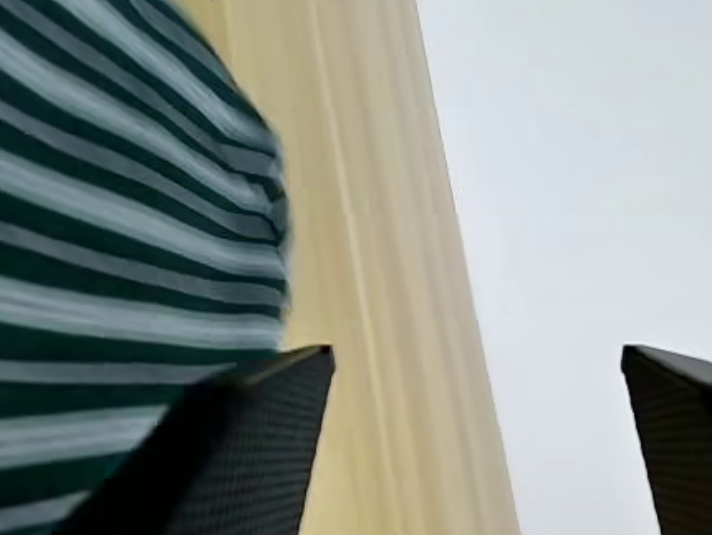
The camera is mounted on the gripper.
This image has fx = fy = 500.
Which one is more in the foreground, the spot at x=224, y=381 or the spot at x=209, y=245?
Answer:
The spot at x=224, y=381
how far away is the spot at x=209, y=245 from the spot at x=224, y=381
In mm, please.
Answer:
163 mm
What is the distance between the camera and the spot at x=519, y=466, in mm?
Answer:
574 mm
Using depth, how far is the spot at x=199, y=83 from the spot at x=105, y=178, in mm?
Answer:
77 mm
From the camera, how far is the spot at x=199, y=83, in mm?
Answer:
246 mm
